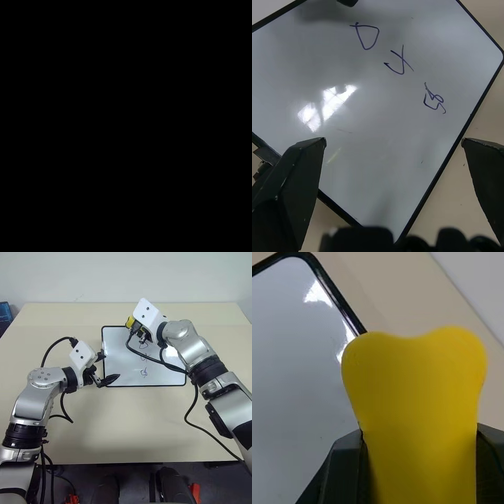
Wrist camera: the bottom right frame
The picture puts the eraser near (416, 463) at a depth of 82 millimetres.
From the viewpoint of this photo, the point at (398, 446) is 83 millimetres away.
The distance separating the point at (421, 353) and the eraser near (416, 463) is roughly 27 millimetres.
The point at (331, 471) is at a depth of 72 millimetres.
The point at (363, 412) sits 86 millimetres from the camera.
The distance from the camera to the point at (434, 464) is 82 millimetres.
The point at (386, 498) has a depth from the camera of 82 millimetres.
